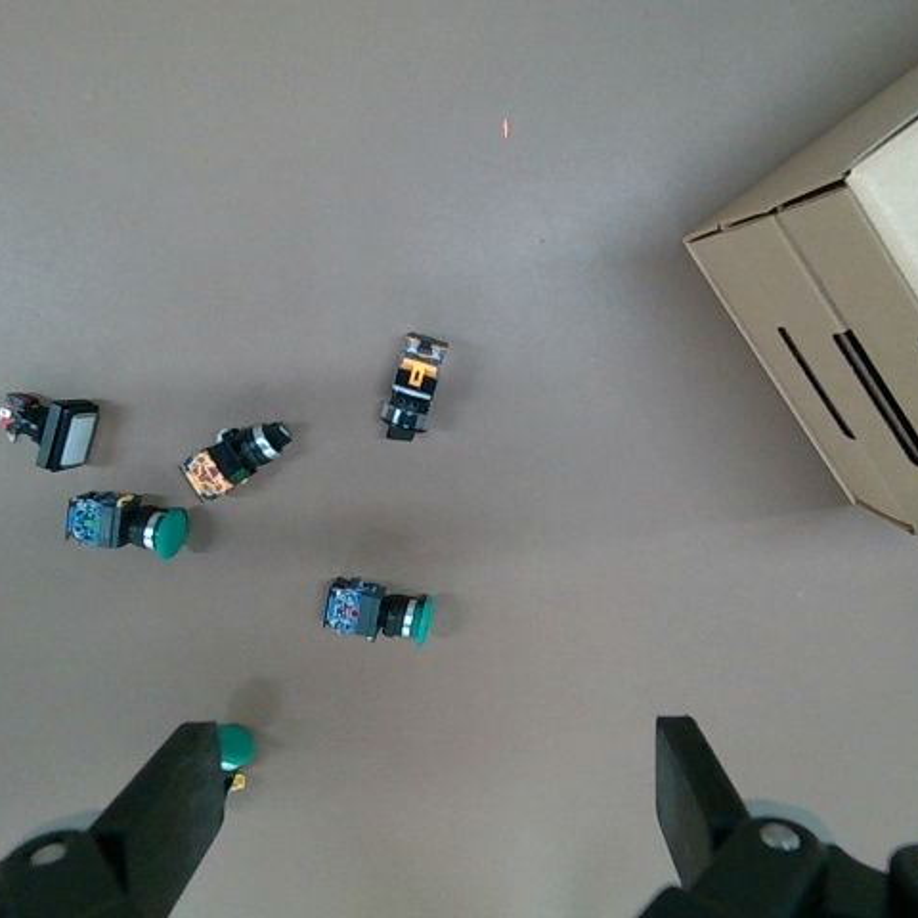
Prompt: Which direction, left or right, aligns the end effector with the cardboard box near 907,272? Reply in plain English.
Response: Horizontally, the cardboard box near 907,272 is offset from the gripper to the right.

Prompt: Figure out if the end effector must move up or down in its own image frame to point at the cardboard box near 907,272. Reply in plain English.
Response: In image space, the end effector points at the cardboard box near 907,272 after moving up.

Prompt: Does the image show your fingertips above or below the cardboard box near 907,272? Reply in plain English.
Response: The fingertips appear below the cardboard box near 907,272 in the image.

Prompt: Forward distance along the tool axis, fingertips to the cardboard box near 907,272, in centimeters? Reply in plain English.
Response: For the fingertips to be even with the cardboard box near 907,272, the arm must advance 13.8 centimeters.

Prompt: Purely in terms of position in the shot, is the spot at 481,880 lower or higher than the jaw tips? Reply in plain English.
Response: The spot at 481,880 is lower in the shot.

